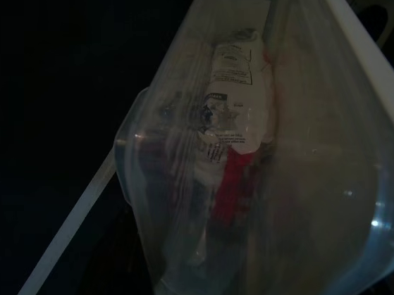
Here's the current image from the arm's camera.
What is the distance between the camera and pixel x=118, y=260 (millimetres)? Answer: About 67 mm from the camera.
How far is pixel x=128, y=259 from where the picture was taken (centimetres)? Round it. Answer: About 7 cm from the camera.
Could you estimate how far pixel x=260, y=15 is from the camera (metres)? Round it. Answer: About 0.25 m from the camera.
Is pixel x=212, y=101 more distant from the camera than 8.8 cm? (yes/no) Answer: yes
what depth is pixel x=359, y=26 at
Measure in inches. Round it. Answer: 5 in, roughly.
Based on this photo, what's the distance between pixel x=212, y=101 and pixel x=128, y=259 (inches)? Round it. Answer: The distance is about 4 in.
